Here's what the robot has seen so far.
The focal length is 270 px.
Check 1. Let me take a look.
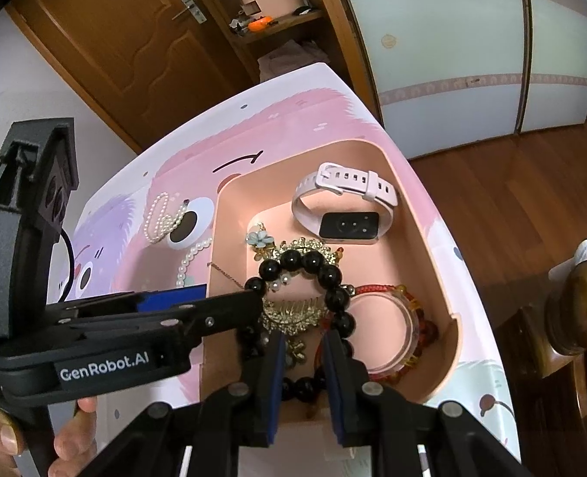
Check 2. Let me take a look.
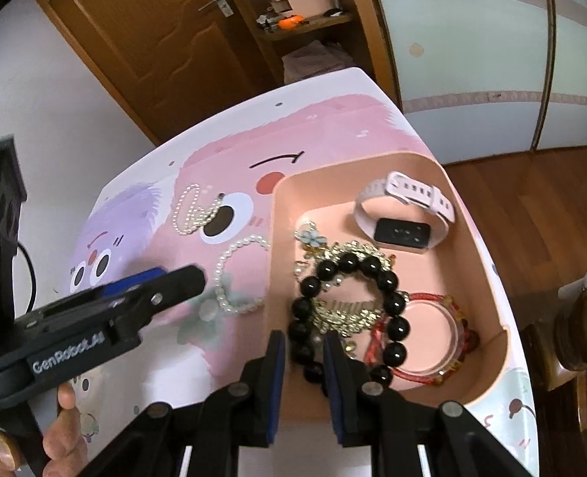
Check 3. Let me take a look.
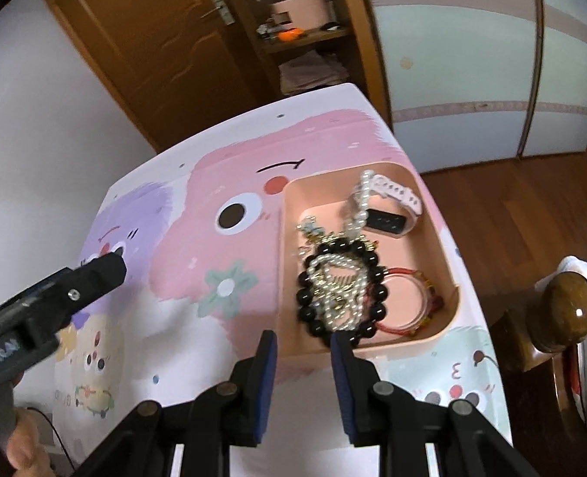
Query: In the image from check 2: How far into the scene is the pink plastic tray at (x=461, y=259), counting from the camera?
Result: Around 14.4 cm
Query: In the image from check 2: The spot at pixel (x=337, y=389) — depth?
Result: Around 7.0 cm
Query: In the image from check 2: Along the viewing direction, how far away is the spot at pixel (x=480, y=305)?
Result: Around 12.0 cm
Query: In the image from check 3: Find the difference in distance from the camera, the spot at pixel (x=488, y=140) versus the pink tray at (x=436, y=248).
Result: Around 75.5 cm
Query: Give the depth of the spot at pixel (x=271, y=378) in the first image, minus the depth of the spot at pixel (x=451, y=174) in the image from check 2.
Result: -92.4 cm
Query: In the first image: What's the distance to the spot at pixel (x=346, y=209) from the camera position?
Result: Around 20.4 cm
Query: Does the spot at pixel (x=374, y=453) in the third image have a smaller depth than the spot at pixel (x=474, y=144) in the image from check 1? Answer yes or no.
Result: Yes
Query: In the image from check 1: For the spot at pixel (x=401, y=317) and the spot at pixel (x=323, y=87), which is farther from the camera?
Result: The spot at pixel (x=323, y=87)
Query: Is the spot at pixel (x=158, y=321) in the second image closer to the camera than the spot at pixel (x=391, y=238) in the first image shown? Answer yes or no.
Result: No
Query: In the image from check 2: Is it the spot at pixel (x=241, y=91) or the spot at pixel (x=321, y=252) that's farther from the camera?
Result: The spot at pixel (x=241, y=91)
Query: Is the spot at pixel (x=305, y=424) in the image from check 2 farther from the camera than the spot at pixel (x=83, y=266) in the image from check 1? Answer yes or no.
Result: No
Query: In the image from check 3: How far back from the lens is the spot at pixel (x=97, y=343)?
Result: Around 29.7 cm
